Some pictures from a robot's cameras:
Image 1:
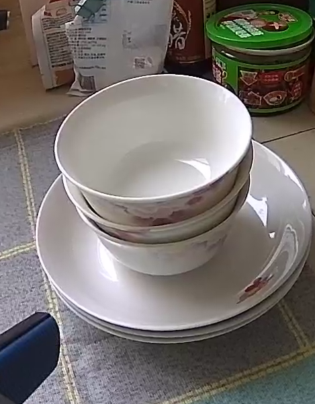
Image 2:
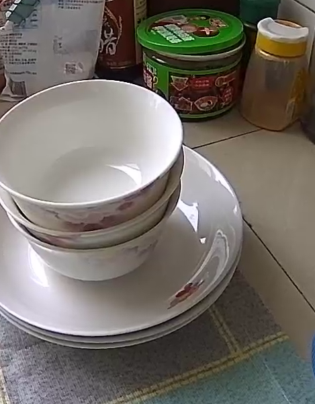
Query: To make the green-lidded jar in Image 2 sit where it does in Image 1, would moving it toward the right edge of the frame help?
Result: yes
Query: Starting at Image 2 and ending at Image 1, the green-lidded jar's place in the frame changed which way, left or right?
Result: right
